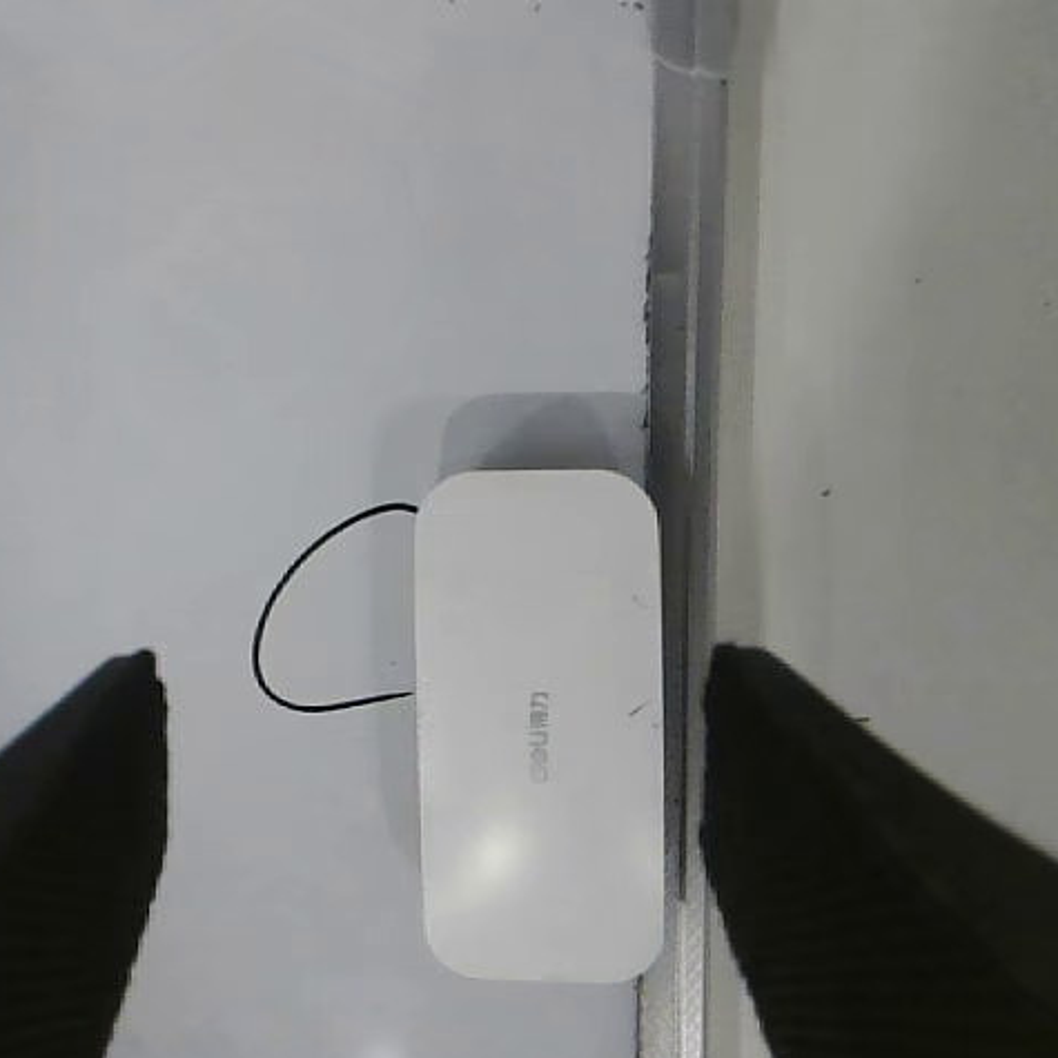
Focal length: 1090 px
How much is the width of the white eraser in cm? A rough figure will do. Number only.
6

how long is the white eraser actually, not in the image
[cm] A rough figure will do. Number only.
13

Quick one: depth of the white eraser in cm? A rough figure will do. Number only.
28

